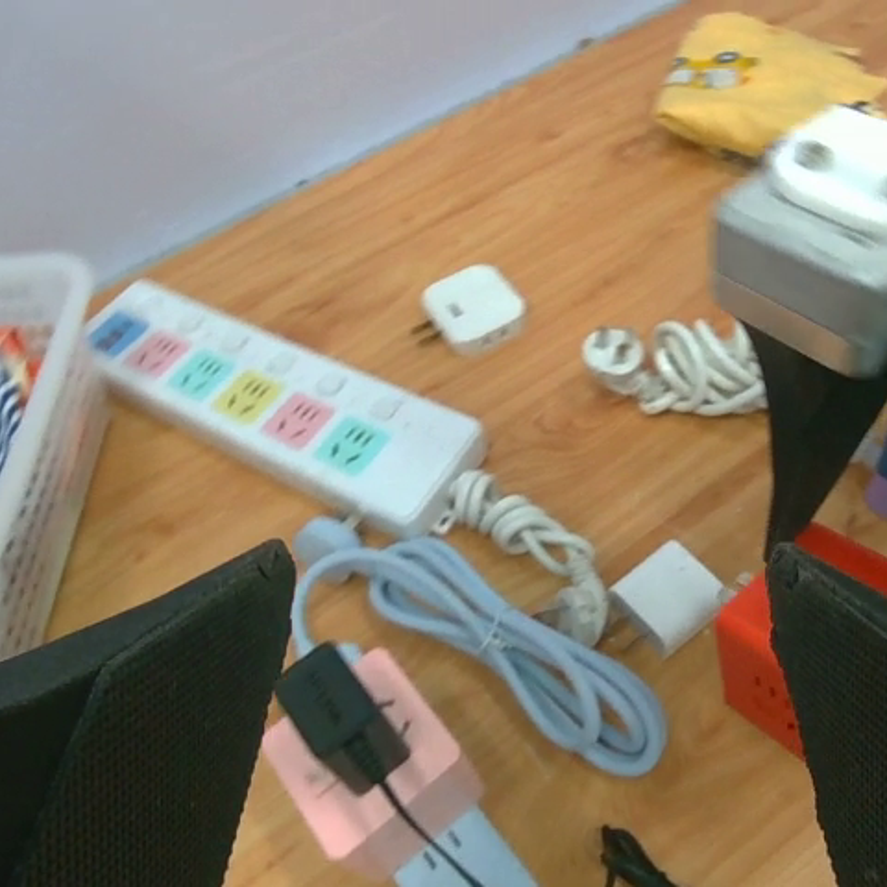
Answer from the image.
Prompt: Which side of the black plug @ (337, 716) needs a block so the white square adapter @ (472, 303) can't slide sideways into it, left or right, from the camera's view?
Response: right

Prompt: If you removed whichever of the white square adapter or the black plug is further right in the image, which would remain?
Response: the black plug

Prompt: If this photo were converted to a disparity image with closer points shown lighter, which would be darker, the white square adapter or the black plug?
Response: the white square adapter

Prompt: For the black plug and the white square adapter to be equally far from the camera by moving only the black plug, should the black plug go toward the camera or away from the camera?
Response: away from the camera

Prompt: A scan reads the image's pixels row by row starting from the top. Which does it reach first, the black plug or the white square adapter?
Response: the white square adapter

